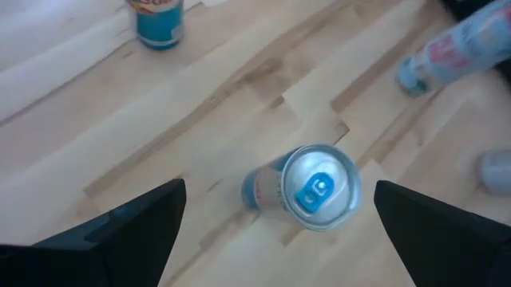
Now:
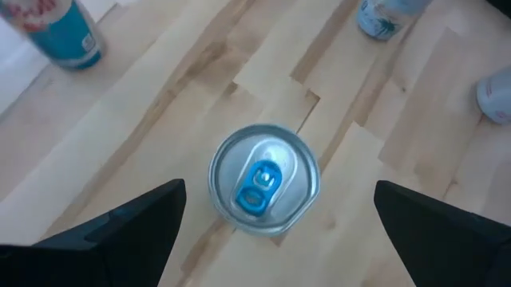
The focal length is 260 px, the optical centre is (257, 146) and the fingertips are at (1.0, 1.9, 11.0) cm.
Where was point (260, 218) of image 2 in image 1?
[312, 214]
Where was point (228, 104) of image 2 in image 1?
[272, 114]
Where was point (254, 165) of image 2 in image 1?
[316, 174]
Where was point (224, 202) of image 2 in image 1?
[287, 195]
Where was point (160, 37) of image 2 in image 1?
[229, 41]
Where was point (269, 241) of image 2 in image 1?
[279, 239]
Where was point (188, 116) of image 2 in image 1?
[236, 115]
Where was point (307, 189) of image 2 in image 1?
[347, 203]
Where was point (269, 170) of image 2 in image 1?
[325, 180]
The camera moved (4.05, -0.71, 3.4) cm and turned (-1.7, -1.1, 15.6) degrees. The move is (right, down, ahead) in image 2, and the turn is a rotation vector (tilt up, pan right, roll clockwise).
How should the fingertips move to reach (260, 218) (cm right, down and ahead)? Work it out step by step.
Match in image 1: (312, 214)
Lens distortion: small
Without the rotation = (312, 214) rotated by (1.7, 1.1, -15.6) degrees = (332, 188)
Disparity in x = 332 - 260 = 72 px
Pixels from centre = 332 - 257 = 75 px
Depth = (focal length * move right - pixels from centre * move ahead) / disparity = (260 * 4.05 - 75 * 3.4) / 72 = (1053 - 255) / 72 = 798 / 72 = 11.1 cm
Right of the camera = (x - centre x) * depth / focal length = (260 - 257) * 11.1 / 260 = 0.1 cm
Down from the camera = (y - centre y) * depth / focal length = (218 - 146) * 11.1 / 260 = 3.1 cm
Offset = (right, down, depth) - fingertips = (0.1, 3.1, 11.1) - (1.0, 1.9, 11.0) = (-0.9, 1.2, 0.1) cm
Between the fingers? maybe
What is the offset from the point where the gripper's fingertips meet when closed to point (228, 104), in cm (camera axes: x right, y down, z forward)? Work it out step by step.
Match in image 1: (272, 114)
Lens distortion: small
Without the rotation = (272, 114) rotated by (1.7, 1.1, -15.6) degrees = (267, 103)
Disparity in x = 267 - 228 = 39 px
Pixels from centre = 267 - 257 = 10 px
Depth = (focal length * move right - pixels from centre * move ahead) / disparity = (260 * 4.05 - 10 * 3.4) / 39 = (1053 - 34) / 39 = 1019 / 39 = 26.1 cm
Right of the camera = (x - centre x) * depth / focal length = (228 - 257) * 26.1 / 260 = -2.9 cm
Down from the camera = (y - centre y) * depth / focal length = (104 - 146) * 26.1 / 260 = -4.2 cm
Offset = (right, down, depth) - fingertips = (-2.9, -4.2, 26.1) - (1.0, 1.9, 11.0) = (-3.9, -6.1, 15.1) cm
Between the fingers? no
